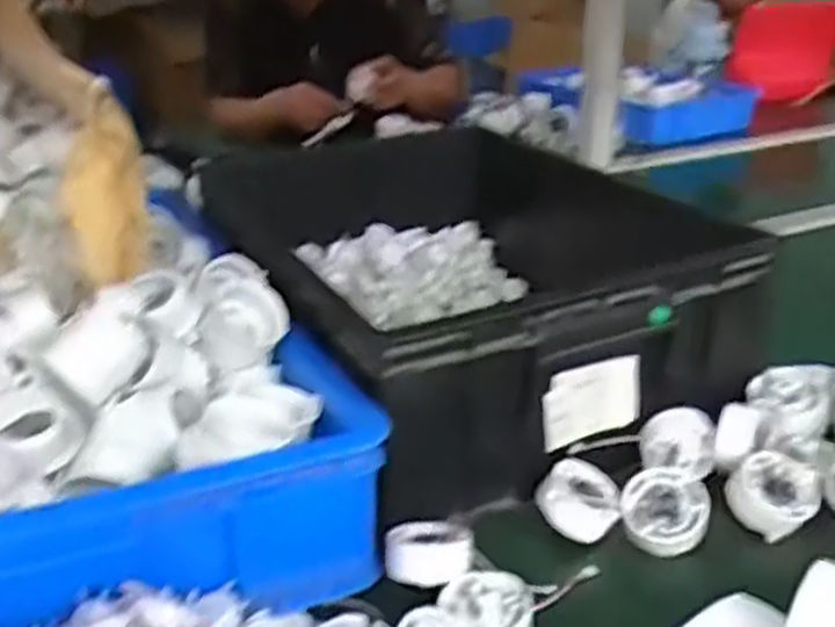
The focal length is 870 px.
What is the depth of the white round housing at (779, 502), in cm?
62.4
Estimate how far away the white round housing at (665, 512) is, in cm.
61.5
